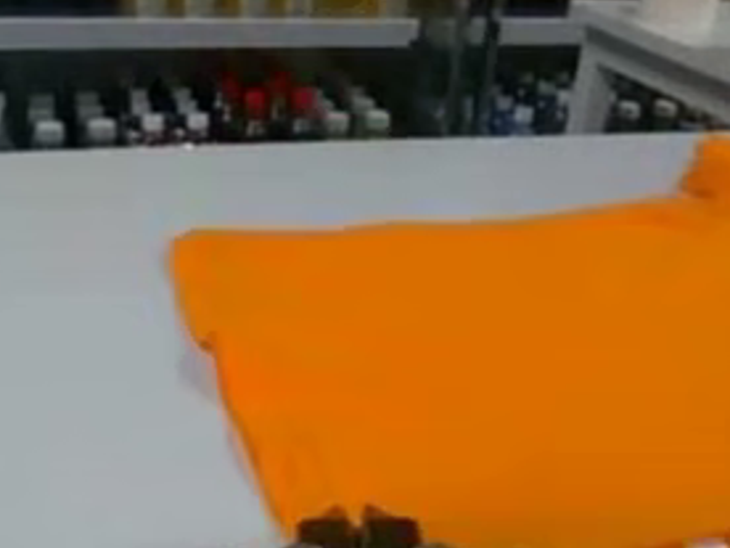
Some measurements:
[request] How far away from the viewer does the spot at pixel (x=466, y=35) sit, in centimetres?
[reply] Approximately 127.2cm.
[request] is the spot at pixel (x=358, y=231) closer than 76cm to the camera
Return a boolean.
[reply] True
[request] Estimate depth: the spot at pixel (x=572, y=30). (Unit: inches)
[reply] Its depth is about 55.2in.
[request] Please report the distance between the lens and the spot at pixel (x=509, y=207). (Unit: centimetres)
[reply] Close to 51.8cm.
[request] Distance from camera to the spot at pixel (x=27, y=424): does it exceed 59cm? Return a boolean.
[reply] False
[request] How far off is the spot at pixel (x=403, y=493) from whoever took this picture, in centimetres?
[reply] The camera is 28.4cm from the spot at pixel (x=403, y=493).
